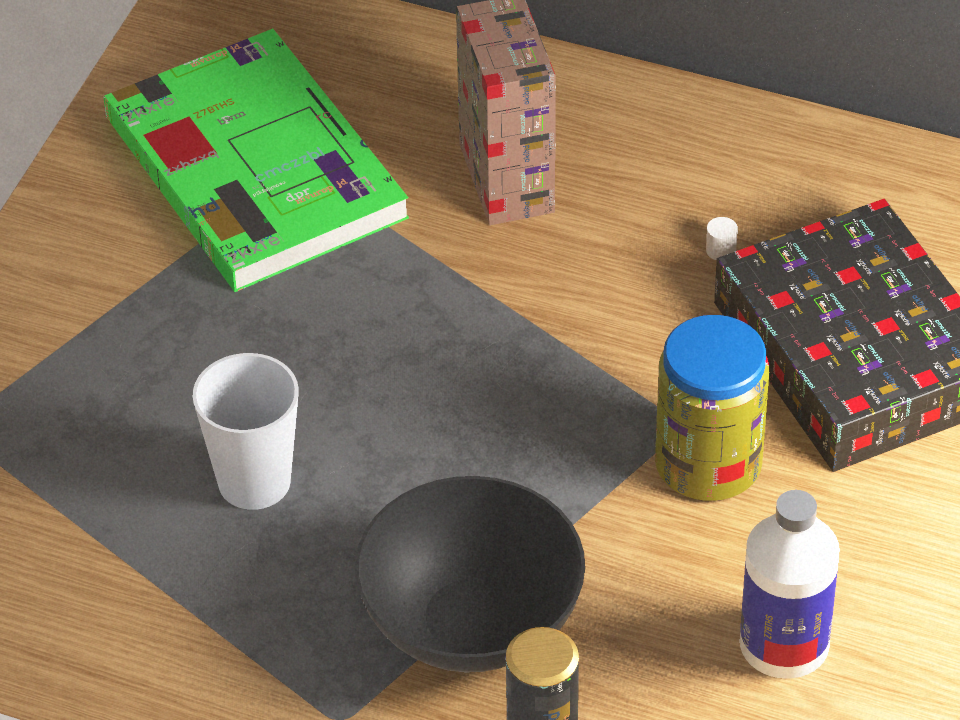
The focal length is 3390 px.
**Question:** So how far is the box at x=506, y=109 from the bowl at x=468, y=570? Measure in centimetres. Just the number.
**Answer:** 41

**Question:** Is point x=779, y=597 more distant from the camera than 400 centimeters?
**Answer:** Nope

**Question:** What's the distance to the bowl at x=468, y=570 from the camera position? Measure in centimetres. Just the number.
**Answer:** 267

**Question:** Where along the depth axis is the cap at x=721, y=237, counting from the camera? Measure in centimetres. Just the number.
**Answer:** 288

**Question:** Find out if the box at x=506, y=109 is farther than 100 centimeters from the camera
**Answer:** Yep

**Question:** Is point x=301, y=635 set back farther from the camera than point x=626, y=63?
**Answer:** Nope

